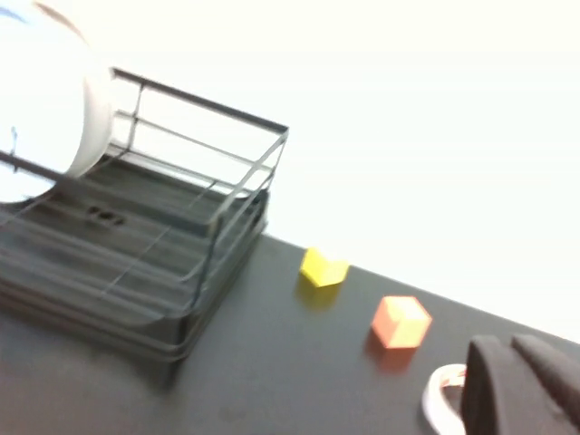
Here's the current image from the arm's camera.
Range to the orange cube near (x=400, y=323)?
22.0 inches
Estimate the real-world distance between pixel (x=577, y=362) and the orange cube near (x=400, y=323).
10.7 inches
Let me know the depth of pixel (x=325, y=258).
24.6 inches
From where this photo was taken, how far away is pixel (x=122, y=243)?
22.7 inches
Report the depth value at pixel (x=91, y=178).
26.4 inches
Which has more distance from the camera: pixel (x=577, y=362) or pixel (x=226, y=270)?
pixel (x=577, y=362)
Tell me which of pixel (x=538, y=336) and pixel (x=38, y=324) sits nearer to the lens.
pixel (x=38, y=324)
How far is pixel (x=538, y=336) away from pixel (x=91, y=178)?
23.0 inches
